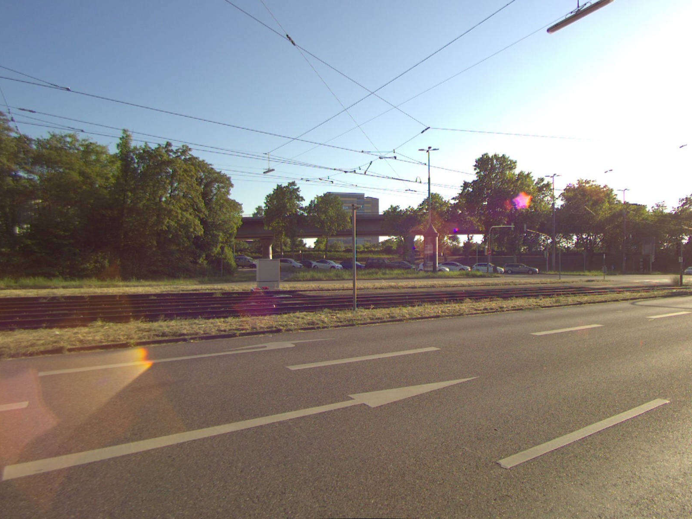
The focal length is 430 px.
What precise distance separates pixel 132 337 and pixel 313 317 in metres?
3.96

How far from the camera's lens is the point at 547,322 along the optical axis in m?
10.3

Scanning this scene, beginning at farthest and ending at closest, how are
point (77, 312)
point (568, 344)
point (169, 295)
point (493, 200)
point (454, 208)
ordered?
point (454, 208) → point (493, 200) → point (169, 295) → point (77, 312) → point (568, 344)

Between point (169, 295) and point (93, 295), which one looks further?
point (169, 295)

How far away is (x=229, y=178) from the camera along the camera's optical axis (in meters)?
43.7

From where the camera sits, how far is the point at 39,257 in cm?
3166

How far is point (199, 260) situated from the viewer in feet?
141

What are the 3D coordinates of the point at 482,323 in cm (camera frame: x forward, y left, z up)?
(1033, -337, -151)

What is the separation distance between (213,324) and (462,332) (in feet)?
17.5

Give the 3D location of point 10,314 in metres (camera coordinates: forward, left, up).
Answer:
(10.99, 8.29, -1.30)

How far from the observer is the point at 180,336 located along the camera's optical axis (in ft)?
28.3

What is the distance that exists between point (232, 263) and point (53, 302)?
32372mm

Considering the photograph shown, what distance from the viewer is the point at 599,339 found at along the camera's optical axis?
8.08m

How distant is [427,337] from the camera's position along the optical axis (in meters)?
8.13

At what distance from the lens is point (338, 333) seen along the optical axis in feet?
29.2

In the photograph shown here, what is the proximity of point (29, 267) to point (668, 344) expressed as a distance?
3577 cm

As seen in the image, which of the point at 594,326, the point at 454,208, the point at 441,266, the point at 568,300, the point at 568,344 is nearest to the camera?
the point at 568,344

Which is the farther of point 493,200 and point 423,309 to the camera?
point 493,200

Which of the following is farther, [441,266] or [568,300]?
[441,266]

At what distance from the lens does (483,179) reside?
64.6 m

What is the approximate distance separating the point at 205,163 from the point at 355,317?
35.5 meters

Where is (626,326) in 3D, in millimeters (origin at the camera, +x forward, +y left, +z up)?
(9741, -6639, -1535)

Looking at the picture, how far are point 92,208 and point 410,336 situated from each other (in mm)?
33965
